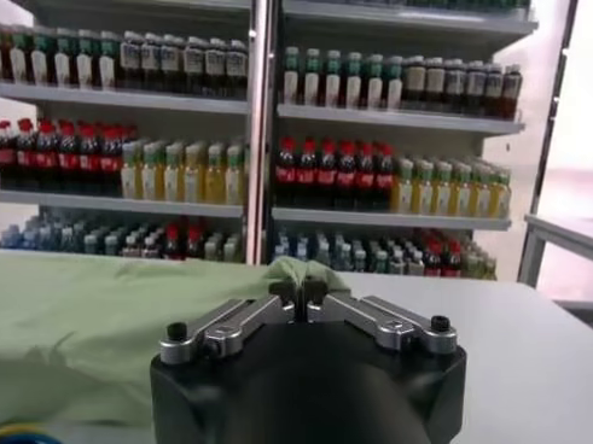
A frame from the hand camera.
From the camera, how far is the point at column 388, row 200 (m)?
Around 1.42 m.
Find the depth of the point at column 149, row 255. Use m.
Around 1.42 m.
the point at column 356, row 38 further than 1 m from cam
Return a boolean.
True
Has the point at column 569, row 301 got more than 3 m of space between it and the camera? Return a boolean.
False
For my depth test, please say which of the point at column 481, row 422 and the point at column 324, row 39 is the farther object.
The point at column 324, row 39.
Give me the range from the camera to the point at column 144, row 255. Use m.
Around 1.42 m.
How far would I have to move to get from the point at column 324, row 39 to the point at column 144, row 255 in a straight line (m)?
Around 1.05 m.
